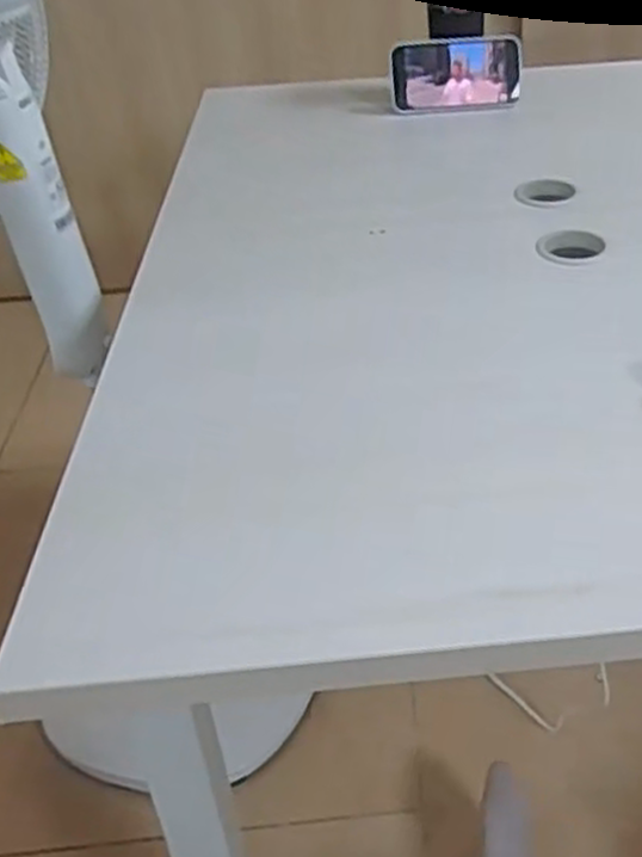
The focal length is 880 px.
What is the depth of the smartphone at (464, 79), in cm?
109.8
